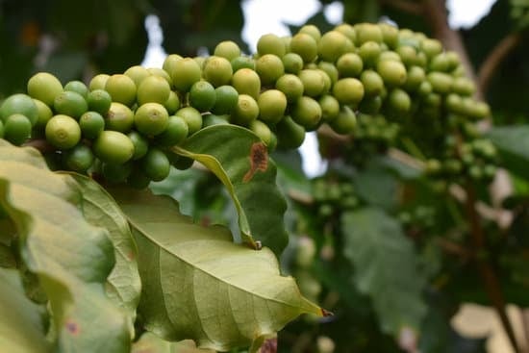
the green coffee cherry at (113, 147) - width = 0.013 metres
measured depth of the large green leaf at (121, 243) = 0.393 metres
